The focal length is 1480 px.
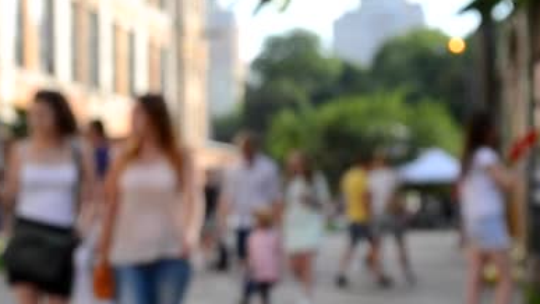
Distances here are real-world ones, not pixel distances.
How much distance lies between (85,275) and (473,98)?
1595cm

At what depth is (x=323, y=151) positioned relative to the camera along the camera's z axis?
69997 mm

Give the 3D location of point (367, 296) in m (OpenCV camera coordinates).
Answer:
(1.08, 1.59, 16.23)

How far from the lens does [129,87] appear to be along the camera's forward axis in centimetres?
5538

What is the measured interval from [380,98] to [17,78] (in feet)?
110

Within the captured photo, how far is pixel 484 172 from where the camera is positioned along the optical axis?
33.6 feet

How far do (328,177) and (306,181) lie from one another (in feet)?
181

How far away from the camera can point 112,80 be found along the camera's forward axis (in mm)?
52375

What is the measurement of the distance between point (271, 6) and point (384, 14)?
2.17 ft

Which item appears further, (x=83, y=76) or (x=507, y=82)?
(x=83, y=76)

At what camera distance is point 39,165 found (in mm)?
7290

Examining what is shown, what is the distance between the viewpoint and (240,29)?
4.53 metres

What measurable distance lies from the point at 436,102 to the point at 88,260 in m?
68.4

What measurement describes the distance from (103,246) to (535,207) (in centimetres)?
913

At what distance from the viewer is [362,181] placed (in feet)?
57.9

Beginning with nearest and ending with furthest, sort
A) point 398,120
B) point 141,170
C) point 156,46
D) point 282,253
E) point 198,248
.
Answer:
point 141,170 < point 282,253 < point 198,248 < point 156,46 < point 398,120

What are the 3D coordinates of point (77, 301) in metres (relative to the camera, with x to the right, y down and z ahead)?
(-1.67, 1.30, 12.78)

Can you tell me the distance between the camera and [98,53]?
49.7 m

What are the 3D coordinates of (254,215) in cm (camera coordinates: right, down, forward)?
(-13, 56, 1295)

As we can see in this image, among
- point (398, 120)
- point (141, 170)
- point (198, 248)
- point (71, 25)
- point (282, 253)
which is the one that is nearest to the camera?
point (141, 170)

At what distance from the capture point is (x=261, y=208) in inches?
502

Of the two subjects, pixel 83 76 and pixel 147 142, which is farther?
pixel 83 76

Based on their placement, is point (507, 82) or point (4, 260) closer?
point (4, 260)
